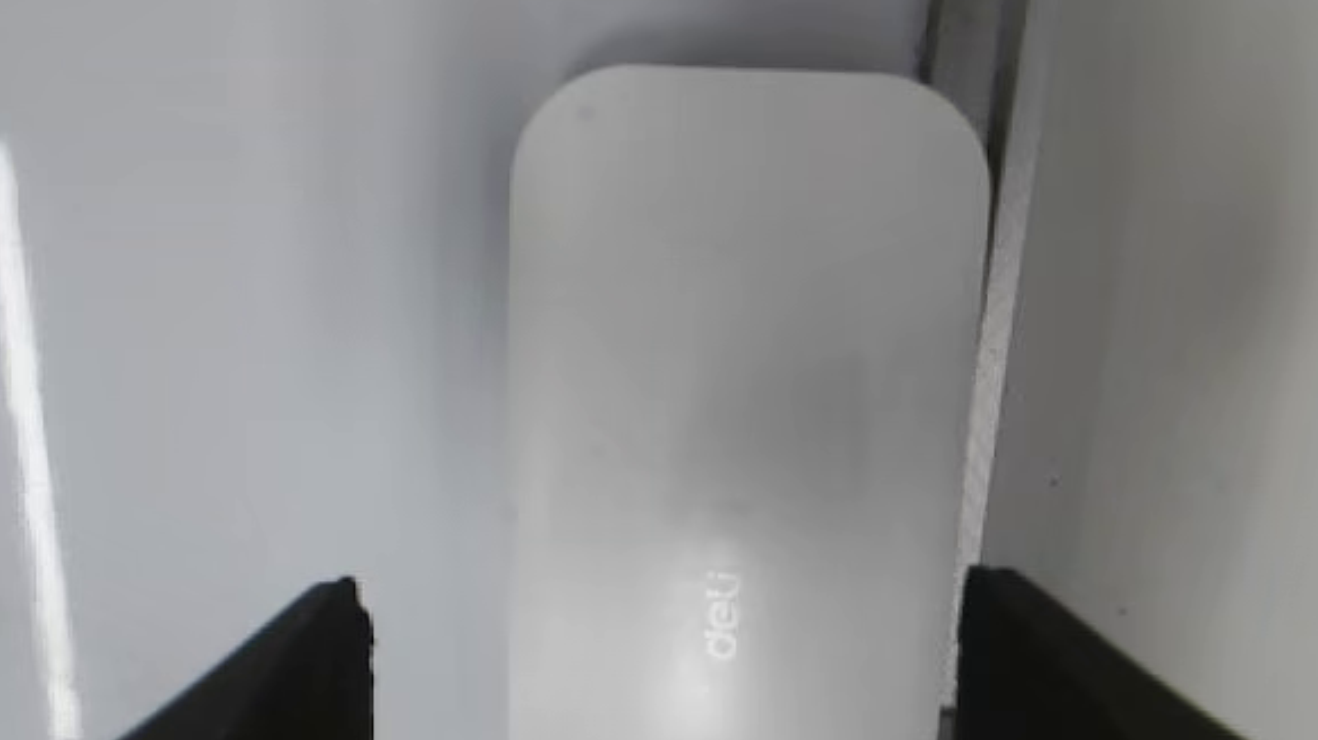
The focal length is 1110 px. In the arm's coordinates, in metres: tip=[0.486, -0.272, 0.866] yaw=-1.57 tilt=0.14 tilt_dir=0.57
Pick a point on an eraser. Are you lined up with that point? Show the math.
Eraser: pixel (730, 480)
Spot straight below the gripper: (670, 531)
Error right in the image: about 0.008 m
Error up in the image: about 0.008 m
Image right, in the arm's axes = (cos(yaw), sin(yaw)) = (cos(-1.57), sin(-1.57)) = (0.001, -1.000)
Image up, in the arm's axes = (-sin(yaw), cos(yaw)) = (1.000, 0.001)
Move = error right * image right + error up * image up = 0.008 * (0.001, -1.000) + 0.008 * (1.000, 0.001) = (0.008, -0.008) m
New position = tip + move = (0.486, -0.272) + (0.008, -0.008) = (0.494, -0.280) m
Distance to move = sqrt(0.008^2 + (-0.008)^2) = 0.011 m
Lined up (within 0.02 m)? 0.011 < 0.02, so yes
